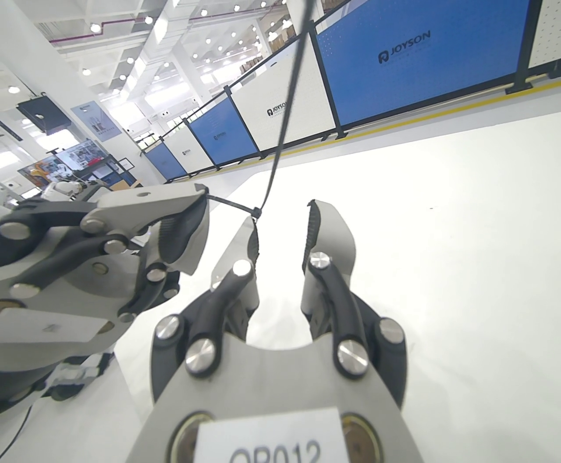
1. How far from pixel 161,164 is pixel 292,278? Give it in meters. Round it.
5.2
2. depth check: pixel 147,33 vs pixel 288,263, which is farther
pixel 147,33
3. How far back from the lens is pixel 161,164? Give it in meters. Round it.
4.5
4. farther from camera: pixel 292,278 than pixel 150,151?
No.
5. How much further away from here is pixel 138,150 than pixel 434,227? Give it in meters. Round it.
4.1
